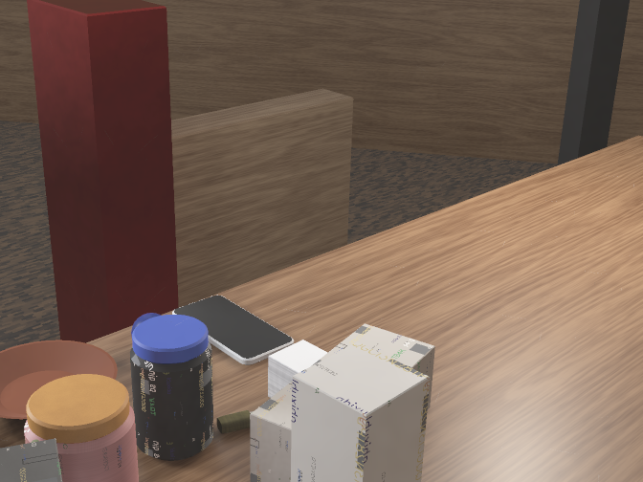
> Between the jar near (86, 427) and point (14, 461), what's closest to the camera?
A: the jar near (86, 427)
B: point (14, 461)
B: point (14, 461)
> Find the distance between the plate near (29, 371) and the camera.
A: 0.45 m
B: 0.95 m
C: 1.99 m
B: 0.95 m
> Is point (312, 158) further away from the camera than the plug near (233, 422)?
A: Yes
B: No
A: Yes
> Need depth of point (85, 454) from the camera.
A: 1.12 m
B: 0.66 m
B: 0.66 m
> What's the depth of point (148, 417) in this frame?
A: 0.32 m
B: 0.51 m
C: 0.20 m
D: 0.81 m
D: 0.81 m
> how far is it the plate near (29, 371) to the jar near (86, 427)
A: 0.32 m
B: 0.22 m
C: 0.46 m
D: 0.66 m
A: 0.32 m
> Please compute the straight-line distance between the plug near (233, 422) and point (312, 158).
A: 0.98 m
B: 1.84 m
B: 1.84 m
